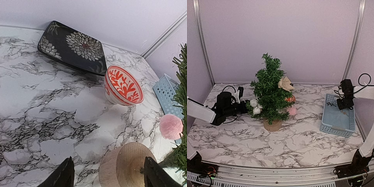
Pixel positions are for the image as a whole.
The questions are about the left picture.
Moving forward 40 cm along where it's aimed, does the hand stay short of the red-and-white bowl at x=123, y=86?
No
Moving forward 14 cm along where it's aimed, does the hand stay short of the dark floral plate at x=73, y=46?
Yes
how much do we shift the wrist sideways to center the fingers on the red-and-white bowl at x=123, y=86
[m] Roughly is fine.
Right by 0.04 m
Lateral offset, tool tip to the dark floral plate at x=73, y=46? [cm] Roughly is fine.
Left by 10 cm
